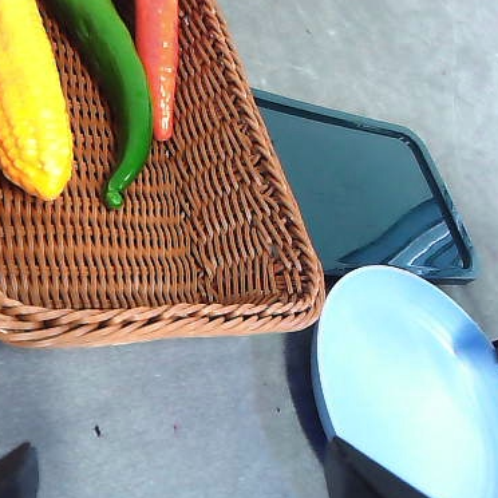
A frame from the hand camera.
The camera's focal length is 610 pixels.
[request] Say the move that gets the fingers lined up with the corn seen at (15,83).
[reply] left: 0.079 m, then up: 0.071 m
[request] Say the move that gets the fingers lined up with the carrot seen at (158,50).
[reply] left: 0.017 m, then up: 0.090 m
[request] Say the move that gets the fingers lined up with the green pepper seen at (110,83).
[reply] left: 0.045 m, then up: 0.071 m
[request] Lateral offset, tool tip to the brown wicker basket seen at (135,276)?
[reply] left: 0.027 m
[request] What forward advance puts the fingertips level with the brown wicker basket seen at (135,276)?
[reply] 0.208 m
[request] How far forward, along the gripper's axis, is the corn seen at (15,83) from the tips of the jaws?
[reply] 0.197 m
